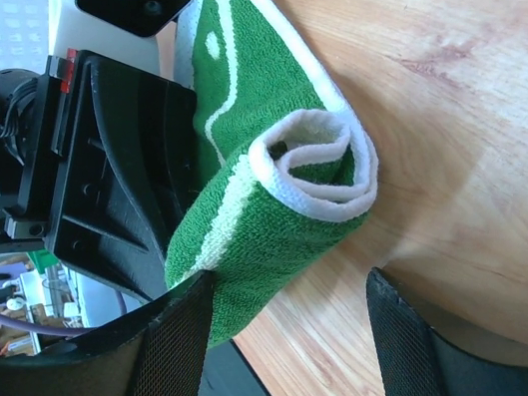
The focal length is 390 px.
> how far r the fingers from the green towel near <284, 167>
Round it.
Approx. 5 cm.
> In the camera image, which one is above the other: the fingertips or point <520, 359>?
The fingertips.
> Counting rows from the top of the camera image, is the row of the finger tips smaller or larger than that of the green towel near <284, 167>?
Larger.
